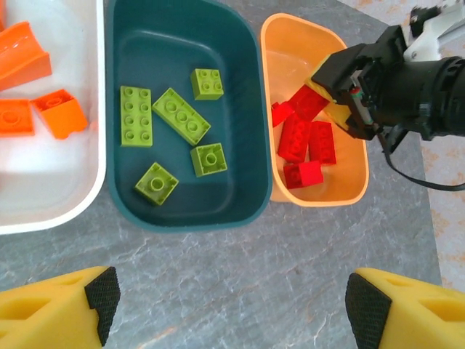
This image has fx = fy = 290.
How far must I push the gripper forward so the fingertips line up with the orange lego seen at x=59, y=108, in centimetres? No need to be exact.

18 cm

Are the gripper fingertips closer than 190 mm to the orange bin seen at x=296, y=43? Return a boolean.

false

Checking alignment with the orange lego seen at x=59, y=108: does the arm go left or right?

left

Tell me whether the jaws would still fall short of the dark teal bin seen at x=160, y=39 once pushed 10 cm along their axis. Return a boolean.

true

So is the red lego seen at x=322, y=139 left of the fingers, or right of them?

right

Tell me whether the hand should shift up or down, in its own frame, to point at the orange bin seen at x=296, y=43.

up

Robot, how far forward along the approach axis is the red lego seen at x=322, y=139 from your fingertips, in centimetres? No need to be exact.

33 cm

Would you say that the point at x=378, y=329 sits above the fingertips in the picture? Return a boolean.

false

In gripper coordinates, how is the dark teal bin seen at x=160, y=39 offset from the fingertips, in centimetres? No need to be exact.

9 cm to the left, 7 cm up, 30 cm forward

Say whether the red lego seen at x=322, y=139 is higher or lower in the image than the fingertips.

higher

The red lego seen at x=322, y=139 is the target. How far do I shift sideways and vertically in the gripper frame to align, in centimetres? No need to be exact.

13 cm to the right, 6 cm down

